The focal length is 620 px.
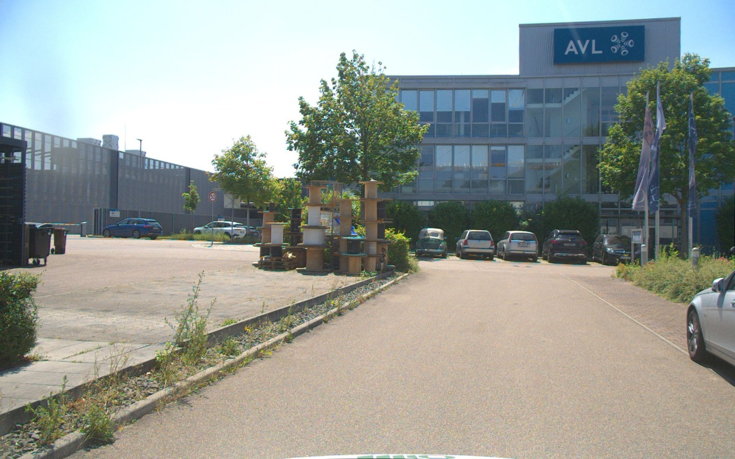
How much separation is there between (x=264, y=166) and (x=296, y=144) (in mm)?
9312

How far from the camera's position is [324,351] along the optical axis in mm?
7946

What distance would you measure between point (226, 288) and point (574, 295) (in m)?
8.29

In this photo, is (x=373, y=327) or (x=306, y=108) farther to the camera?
(x=306, y=108)

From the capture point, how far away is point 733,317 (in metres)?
6.37

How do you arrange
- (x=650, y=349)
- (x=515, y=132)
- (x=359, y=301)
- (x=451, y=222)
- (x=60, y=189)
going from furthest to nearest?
(x=60, y=189) > (x=515, y=132) > (x=451, y=222) > (x=359, y=301) > (x=650, y=349)

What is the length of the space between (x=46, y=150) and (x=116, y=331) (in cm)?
5785

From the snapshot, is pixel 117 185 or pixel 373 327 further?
pixel 117 185

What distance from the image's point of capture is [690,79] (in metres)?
31.2

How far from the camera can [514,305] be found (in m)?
13.0

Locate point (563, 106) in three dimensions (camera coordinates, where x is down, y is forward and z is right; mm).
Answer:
(-7556, 41249, 12678)

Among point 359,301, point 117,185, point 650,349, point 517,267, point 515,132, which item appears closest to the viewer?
point 650,349

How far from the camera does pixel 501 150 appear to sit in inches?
1689

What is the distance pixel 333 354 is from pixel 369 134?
2547 cm

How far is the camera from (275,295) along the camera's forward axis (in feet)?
41.6

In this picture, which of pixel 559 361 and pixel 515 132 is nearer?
pixel 559 361

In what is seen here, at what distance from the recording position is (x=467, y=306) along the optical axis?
12.9 m

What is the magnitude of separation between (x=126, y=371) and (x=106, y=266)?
51.7ft

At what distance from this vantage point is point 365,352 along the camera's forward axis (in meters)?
7.89

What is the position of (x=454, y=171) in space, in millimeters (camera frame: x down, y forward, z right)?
(-3470, 41807, 5454)

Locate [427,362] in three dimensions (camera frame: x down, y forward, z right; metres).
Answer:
(1.54, 7.32, 0.64)

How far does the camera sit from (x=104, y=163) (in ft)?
219

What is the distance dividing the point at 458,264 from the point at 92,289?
665 inches
